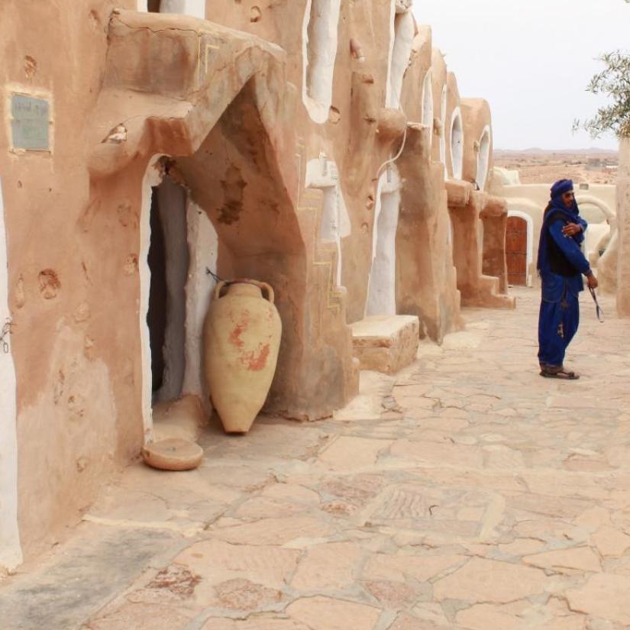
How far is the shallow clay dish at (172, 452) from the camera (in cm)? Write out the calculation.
Opposite edges: (141, 454), (203, 454)
True size ≈ 37.6 cm
Apparent size = 203 - 141 = 62 px
Focal length ≈ 950 px
Distance from the camera = focal length * true size / apparent size = 950 * 37.6 / 62 = 576.1 cm
